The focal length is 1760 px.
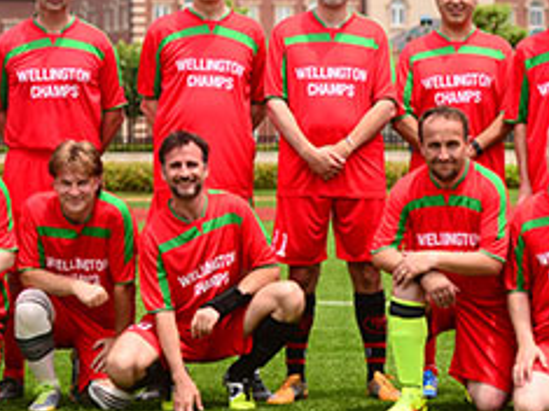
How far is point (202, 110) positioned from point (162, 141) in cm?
35

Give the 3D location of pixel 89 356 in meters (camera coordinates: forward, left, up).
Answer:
(8.28, 0.85, -0.70)

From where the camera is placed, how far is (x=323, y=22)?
856 centimetres

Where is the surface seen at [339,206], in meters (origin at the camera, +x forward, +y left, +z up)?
(8.54, -0.32, -0.01)

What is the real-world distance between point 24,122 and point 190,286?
1380 millimetres

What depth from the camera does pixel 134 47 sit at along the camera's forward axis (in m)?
60.4

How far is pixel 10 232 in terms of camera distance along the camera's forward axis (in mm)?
8122

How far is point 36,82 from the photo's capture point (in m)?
8.73

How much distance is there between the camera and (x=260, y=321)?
317 inches

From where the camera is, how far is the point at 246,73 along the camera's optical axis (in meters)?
8.59

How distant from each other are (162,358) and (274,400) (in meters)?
0.57

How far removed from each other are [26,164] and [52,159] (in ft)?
2.45

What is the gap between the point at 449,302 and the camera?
7.63 metres

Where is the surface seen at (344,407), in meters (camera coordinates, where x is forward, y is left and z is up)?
(8.11, -0.32, -0.92)

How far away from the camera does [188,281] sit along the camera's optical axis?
314 inches

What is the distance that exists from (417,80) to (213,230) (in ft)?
4.52

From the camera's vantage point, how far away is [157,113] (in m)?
8.83

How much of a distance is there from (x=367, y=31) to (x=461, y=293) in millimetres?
1490
